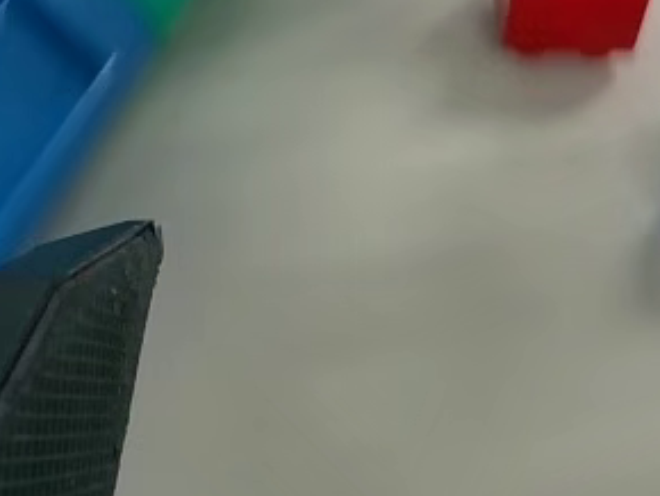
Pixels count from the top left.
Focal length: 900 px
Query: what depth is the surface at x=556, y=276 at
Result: approx. 0.172 meters
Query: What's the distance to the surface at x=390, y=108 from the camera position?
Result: approx. 0.202 meters
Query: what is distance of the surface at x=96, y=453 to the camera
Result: approx. 0.082 meters
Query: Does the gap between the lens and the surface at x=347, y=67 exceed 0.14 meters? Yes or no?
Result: yes
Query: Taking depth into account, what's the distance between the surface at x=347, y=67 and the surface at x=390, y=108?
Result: approx. 0.017 meters
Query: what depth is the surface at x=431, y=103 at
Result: approx. 0.203 meters
